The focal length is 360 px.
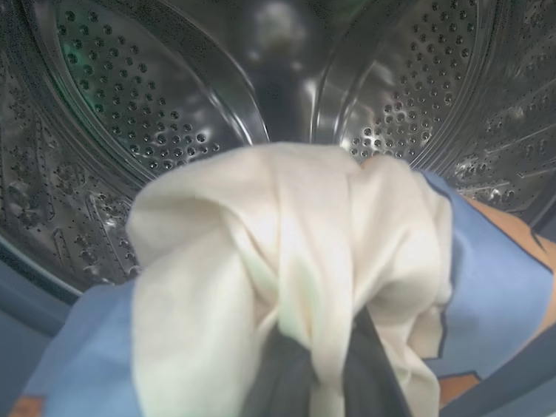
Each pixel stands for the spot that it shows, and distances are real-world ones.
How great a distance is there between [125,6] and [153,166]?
168 millimetres

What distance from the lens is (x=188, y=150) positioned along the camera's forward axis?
0.47 metres

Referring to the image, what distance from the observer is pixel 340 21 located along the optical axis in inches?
15.46

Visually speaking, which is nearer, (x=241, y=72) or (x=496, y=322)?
(x=496, y=322)

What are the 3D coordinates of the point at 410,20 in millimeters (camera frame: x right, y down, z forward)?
(145, -207, 394)

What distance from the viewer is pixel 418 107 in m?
0.45

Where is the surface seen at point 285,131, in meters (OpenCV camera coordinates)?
(0.010, -0.091, 0.449)

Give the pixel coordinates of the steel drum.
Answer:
(160,106)

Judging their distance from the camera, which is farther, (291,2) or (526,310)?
(291,2)

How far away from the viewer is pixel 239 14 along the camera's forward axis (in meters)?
0.39

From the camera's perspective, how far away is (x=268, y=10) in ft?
1.27

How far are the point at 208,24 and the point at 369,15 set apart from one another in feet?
0.55

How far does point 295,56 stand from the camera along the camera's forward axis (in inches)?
16.11

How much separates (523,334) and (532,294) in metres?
0.01

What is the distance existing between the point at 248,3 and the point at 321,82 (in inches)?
4.18

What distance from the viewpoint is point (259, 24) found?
0.40 m

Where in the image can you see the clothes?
(278, 253)

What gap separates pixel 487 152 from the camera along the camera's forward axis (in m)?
0.38
